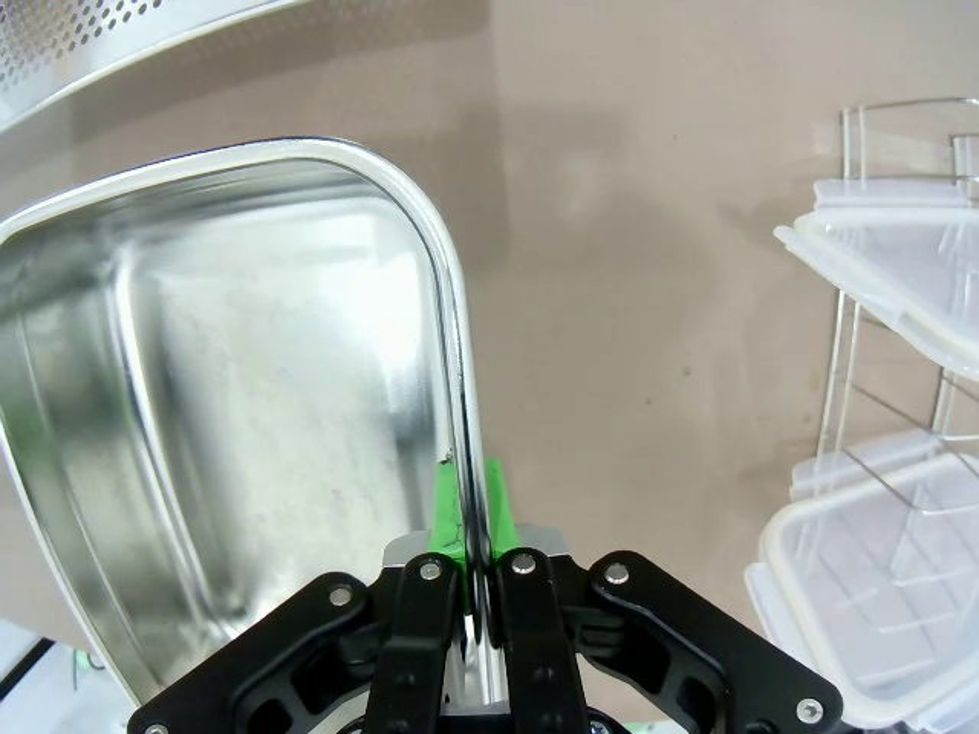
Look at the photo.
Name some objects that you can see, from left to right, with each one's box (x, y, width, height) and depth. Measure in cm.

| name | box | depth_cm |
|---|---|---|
| clear plastic lid | [762, 454, 217, 274] | 21.5 |
| clear plastic lid | [776, 182, 203, 196] | 24.9 |
| metal wire rack | [786, 98, 193, 593] | 17.4 |

